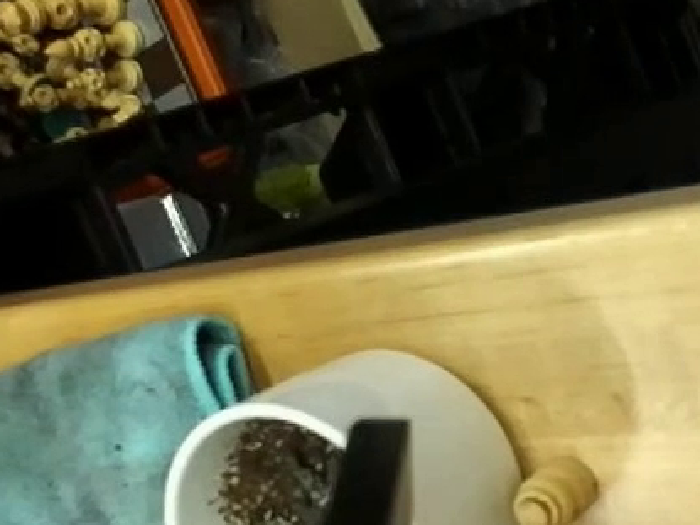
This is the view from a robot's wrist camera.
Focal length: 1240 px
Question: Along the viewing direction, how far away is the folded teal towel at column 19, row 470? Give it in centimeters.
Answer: Along the camera's viewing axis, the folded teal towel at column 19, row 470 is 41.8 centimeters out.

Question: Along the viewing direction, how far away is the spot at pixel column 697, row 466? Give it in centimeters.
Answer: Along the camera's viewing axis, the spot at pixel column 697, row 466 is 29.6 centimeters out.

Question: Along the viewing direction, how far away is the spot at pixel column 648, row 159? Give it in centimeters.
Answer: Along the camera's viewing axis, the spot at pixel column 648, row 159 is 103.5 centimeters out.

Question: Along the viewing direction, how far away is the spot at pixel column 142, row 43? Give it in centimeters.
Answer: Along the camera's viewing axis, the spot at pixel column 142, row 43 is 111.6 centimeters out.

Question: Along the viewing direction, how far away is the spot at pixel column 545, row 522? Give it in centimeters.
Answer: Along the camera's viewing axis, the spot at pixel column 545, row 522 is 30.0 centimeters out.

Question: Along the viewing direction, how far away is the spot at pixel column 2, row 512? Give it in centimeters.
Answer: Along the camera's viewing axis, the spot at pixel column 2, row 512 is 42.7 centimeters out.

